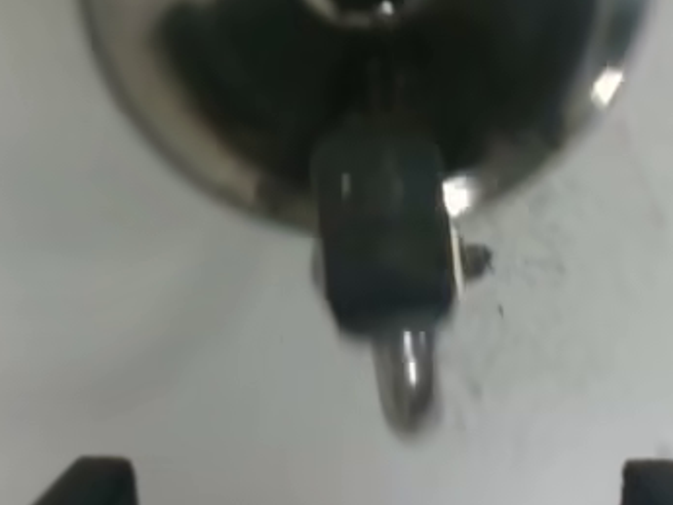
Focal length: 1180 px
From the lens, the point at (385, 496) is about 11 inches away.
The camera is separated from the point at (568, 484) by 11 inches.
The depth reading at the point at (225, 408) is 11 inches.
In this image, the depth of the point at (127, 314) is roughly 11 inches.
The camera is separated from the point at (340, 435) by 11 inches.
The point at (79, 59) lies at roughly 11 inches from the camera.
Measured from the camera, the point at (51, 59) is 11 inches away.
